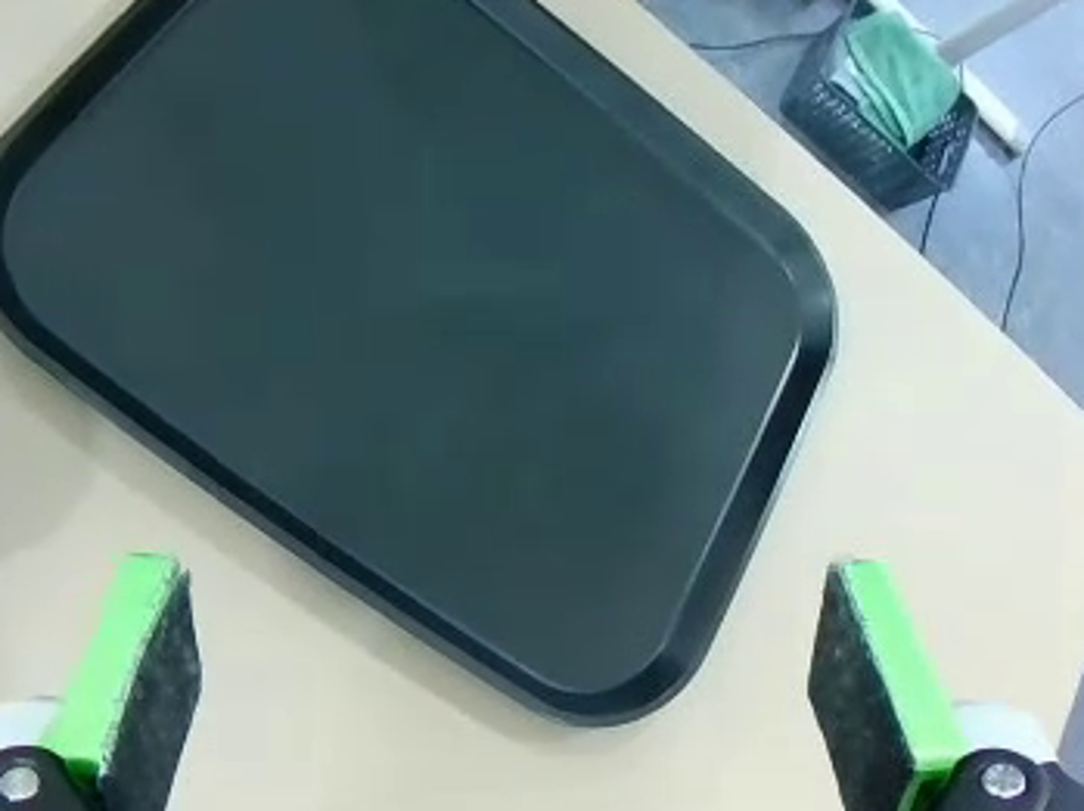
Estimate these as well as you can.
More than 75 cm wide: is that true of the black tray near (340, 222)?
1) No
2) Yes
1)
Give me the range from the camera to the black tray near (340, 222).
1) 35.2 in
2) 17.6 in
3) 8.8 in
2)
